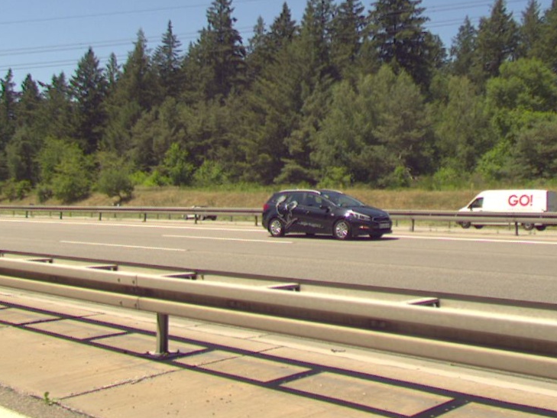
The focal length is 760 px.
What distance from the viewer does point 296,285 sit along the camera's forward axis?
11.9 metres

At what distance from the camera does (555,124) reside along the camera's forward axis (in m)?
70.9

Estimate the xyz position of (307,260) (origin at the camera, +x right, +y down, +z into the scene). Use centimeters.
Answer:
(61, 105, 1596)

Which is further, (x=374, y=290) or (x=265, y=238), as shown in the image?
(x=265, y=238)

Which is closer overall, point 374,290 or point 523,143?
point 374,290

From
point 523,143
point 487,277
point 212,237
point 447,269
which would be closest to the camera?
point 487,277

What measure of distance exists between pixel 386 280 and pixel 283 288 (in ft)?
6.07

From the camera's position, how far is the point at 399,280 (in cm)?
1232

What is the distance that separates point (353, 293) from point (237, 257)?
6561 mm

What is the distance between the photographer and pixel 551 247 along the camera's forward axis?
60.8 feet

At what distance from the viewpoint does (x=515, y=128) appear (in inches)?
3051

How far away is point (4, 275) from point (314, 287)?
4866 mm

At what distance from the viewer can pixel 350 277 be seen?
12.9m

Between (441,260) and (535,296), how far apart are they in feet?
17.8

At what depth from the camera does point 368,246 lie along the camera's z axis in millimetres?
20158

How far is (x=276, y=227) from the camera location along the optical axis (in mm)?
24269

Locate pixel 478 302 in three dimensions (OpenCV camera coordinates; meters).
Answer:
(2.54, 1.14, 9.70)

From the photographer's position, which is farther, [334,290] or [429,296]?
[334,290]

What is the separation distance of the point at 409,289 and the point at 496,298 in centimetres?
135

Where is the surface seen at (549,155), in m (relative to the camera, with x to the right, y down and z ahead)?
(25.60, -4.91, 71.54)

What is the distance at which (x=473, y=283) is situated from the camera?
1185 cm

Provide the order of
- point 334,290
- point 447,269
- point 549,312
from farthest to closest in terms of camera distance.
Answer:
point 447,269, point 334,290, point 549,312

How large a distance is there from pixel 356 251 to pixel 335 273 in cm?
499
